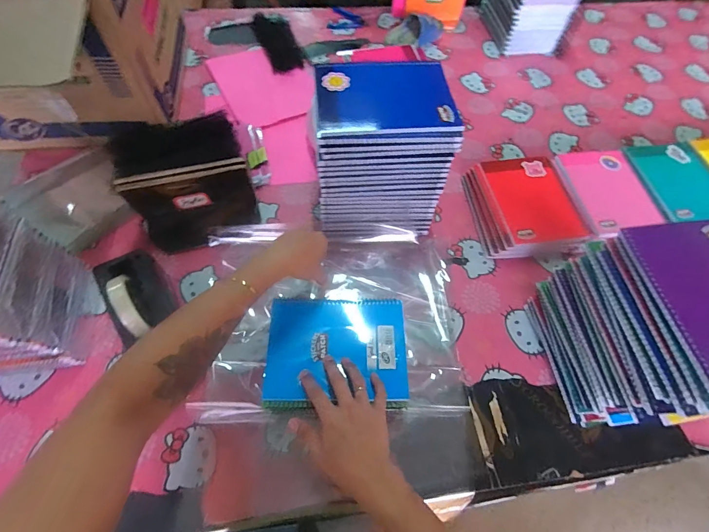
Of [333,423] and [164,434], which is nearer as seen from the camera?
[333,423]

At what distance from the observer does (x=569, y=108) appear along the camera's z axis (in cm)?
92.3

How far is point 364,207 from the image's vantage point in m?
0.626

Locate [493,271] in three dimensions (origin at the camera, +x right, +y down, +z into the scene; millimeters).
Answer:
(256, 9, 676)

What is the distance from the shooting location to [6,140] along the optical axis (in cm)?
75.2

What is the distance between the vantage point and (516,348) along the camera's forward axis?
1.996 ft

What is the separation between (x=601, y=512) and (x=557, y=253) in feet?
3.873

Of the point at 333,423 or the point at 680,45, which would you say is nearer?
the point at 333,423

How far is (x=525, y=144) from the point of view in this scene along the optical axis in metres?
0.836

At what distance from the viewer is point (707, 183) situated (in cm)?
73.9

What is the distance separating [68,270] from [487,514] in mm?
1456

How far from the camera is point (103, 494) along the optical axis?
26.9 cm

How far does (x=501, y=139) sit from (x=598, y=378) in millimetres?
575

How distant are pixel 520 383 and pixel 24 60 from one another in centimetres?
96.5

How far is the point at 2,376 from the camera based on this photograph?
1.806 ft

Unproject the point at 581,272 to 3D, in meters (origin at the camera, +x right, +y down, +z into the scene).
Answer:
(0.309, 0.009, 0.498)

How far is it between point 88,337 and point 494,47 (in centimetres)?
116.6

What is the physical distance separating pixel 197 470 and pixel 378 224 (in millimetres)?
472

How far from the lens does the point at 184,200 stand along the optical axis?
638 millimetres

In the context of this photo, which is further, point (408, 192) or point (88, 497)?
point (408, 192)

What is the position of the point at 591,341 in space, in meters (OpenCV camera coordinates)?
(0.318, 0.102, 0.491)

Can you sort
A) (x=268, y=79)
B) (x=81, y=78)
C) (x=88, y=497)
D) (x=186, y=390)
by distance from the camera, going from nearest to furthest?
(x=88, y=497) < (x=186, y=390) < (x=81, y=78) < (x=268, y=79)

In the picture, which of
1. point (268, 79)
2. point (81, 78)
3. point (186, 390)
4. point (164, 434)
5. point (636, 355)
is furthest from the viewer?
point (268, 79)
